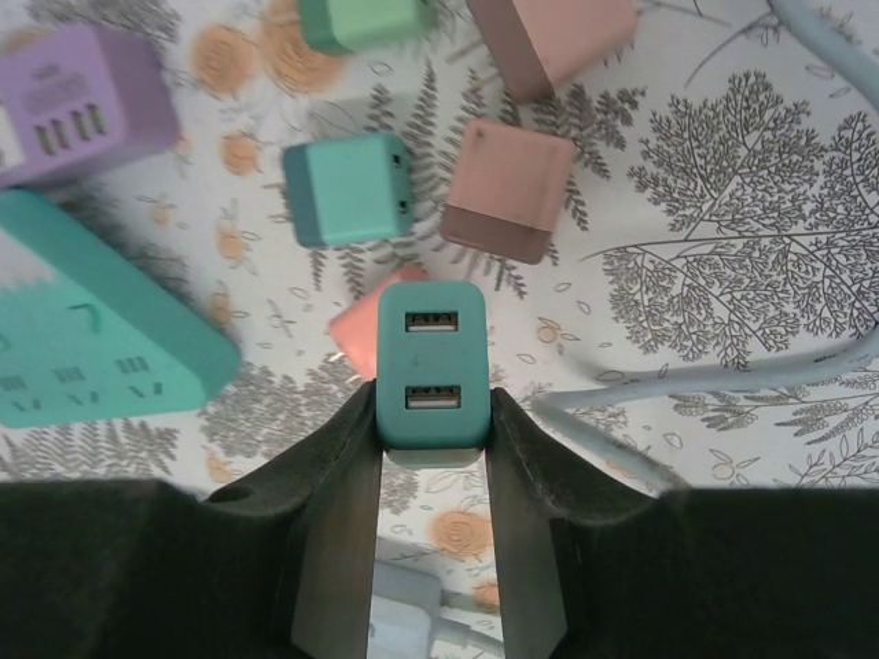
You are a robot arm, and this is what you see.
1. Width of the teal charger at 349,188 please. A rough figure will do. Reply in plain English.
roughly 5cm
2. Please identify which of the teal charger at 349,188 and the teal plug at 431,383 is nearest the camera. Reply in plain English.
That would be the teal plug.
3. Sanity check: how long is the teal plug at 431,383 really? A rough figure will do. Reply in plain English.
My estimate is 4cm.
